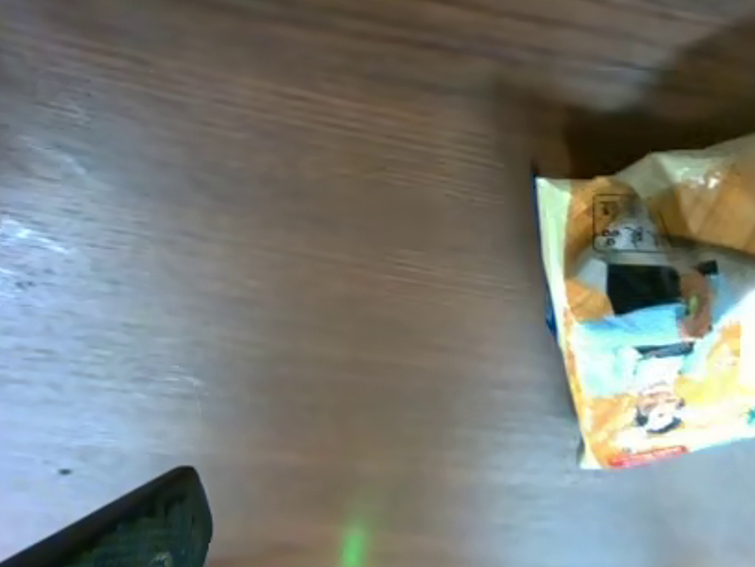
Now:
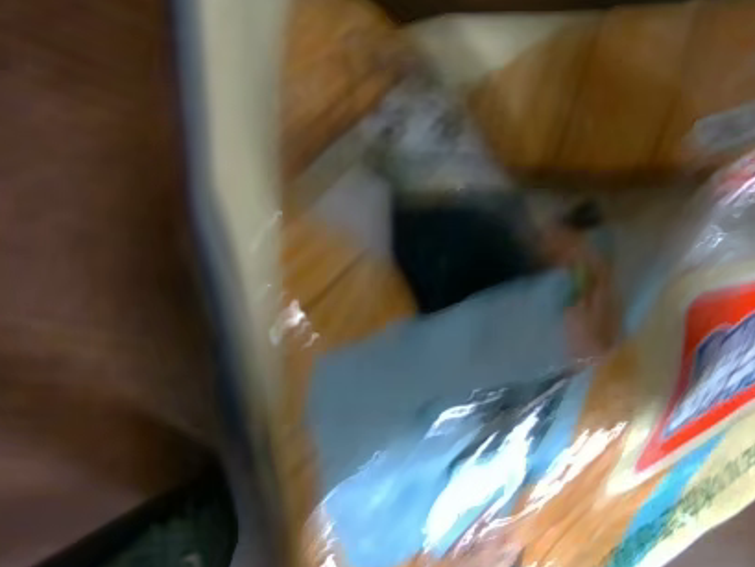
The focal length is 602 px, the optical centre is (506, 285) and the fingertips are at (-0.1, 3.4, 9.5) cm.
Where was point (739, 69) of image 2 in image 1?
out of view
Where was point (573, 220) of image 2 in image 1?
[702, 270]
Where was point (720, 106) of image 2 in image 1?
out of view
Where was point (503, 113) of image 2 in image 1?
[677, 207]
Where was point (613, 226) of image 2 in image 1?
[721, 276]
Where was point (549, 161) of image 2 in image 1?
[699, 234]
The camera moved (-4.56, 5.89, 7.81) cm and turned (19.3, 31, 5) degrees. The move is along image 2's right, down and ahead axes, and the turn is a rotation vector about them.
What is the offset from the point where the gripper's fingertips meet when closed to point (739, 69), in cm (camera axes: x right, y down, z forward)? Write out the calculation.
Match in image 1: out of view, so can't triangulate
Depth ≈ 8.4 cm
Right of the camera = (x - centre x) × depth / focal length = (739 - 506) × 8.4 / 602 = 3.3 cm
Down from the camera = (y - centre y) × depth / focal length = (69 - 285) × 8.4 / 602 = -3.0 cm
From the fingertips = (right, down, depth) - fingertips = (3.3, -3.0, 8.4) - (-0.1, 3.4, 9.5) = (3.4, -6.4, -1.1) cm
Between the fingers? no
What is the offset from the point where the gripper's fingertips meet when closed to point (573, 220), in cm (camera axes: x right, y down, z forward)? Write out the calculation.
Match in image 1: (702, 270)
Lens distortion: small
Without the rotation = (702, 270) rotated by (-19.3, -31, -5) degrees = (373, 479)
Shift in y = 479 - 220 = 259 px
Pixels from centre = 479 - 285 = 194 px
Depth = (focal length × move down - pixels from centre × move ahead) / shift = (602 × 5.89 - 194 × 7.81) / 259 = (3545.78 - 1515.14) / 259 = 2030.64 / 259 = 7.8 cm
Right of the camera = (x - centre x) × depth / focal length = (573 - 506) × 7.8 / 602 = 0.9 cm
Down from the camera = (y - centre y) × depth / focal length = (220 - 285) × 7.8 / 602 = -0.8 cm
From the fingertips = (right, down, depth) - fingertips = (0.9, -0.8, 7.8) - (-0.1, 3.4, 9.5) = (1.0, -4.2, -1.7) cm
Between the fingers? no
